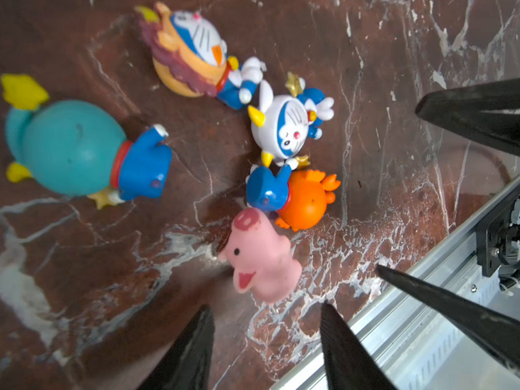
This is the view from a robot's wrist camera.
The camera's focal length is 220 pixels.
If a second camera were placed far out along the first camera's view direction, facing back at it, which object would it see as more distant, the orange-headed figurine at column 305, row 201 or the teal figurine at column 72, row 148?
the teal figurine
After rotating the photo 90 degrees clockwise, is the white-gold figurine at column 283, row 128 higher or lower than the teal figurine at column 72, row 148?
lower
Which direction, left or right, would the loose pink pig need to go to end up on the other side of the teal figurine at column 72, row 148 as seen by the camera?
left
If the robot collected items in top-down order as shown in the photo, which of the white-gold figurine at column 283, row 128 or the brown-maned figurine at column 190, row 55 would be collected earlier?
the brown-maned figurine
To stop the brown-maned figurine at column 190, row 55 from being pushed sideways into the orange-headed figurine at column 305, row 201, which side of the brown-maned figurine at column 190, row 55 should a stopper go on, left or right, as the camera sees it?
right
